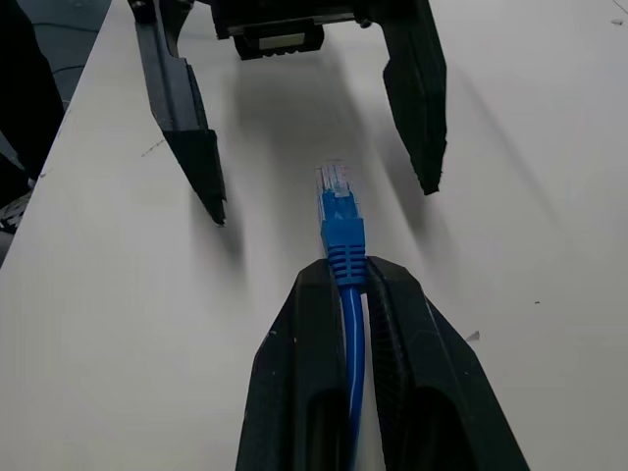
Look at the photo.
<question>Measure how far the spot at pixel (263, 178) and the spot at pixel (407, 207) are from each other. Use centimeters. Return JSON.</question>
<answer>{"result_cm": 6.4}</answer>
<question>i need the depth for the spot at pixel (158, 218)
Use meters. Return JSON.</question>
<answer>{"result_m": 0.152}</answer>
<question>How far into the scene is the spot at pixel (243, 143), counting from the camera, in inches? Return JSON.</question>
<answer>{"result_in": 7.1}</answer>
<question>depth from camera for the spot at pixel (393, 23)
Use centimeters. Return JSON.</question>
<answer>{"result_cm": 13.5}</answer>
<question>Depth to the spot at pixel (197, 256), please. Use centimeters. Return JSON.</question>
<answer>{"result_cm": 14.4}</answer>
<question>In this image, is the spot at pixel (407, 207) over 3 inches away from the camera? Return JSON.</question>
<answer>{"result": true}</answer>
